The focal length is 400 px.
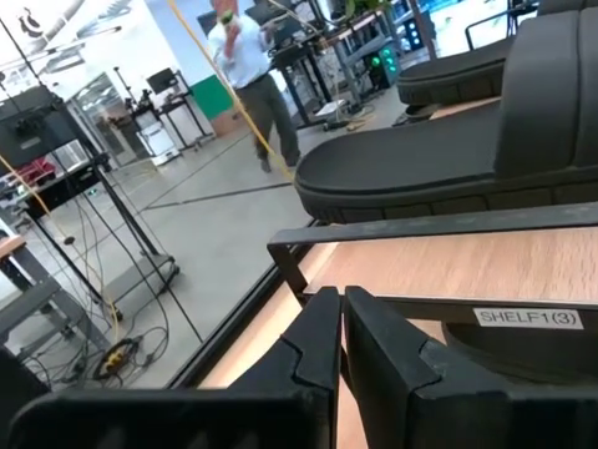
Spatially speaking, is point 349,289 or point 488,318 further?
point 488,318

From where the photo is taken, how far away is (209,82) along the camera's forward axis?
533.8 centimetres

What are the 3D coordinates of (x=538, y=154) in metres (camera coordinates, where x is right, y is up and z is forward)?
(0.082, 0.024, 0.138)

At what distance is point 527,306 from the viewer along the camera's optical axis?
0.13m

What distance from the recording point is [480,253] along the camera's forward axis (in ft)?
0.51

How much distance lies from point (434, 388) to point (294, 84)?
4216mm

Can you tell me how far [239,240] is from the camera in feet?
8.63

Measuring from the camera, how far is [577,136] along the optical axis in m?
0.13

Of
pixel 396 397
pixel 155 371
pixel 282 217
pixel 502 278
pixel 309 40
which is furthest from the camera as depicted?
pixel 309 40

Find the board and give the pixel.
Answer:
(546,256)

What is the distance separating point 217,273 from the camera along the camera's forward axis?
7.680 ft

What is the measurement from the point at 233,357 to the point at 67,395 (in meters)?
0.39

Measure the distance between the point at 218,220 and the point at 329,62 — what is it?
6.293ft

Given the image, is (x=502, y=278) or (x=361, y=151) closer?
(x=502, y=278)

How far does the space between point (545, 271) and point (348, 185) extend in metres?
0.09

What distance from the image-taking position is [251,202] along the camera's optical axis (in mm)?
3122

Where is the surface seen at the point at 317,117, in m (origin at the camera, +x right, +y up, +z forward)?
(0.176, 1.043, 3.966)

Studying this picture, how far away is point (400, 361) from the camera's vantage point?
0.213 ft
